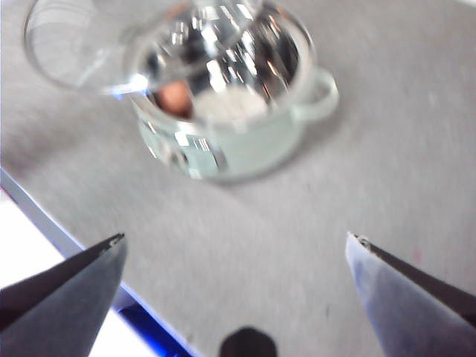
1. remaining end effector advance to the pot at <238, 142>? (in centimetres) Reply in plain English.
Something like 25.3 cm.
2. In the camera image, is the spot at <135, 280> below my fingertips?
Yes.
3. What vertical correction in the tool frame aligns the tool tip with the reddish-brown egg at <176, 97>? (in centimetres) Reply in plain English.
Roughly 0.9 cm up.
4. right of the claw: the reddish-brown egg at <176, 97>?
No
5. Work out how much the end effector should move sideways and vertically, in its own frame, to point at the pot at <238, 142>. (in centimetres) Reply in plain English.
Shift 0.6 cm left and 2.8 cm down.
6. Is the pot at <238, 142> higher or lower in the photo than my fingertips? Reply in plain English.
In the photo, the pot at <238, 142> appears higher than the fingertips.
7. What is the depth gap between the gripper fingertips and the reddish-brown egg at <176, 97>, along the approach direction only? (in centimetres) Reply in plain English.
Around 34.7 cm forward.
